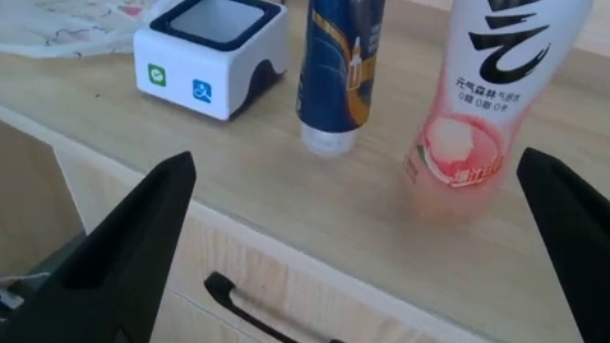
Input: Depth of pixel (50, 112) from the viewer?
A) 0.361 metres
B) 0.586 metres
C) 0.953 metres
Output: A
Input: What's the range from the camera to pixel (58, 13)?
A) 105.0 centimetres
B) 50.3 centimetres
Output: B
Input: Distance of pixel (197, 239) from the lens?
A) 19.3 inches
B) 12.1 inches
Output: B
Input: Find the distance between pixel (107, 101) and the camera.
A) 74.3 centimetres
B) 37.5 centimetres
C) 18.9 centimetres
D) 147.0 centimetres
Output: B
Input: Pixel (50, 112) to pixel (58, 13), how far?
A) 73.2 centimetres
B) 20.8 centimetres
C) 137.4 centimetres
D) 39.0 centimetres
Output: B
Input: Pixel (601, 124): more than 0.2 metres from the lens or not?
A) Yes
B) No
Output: A
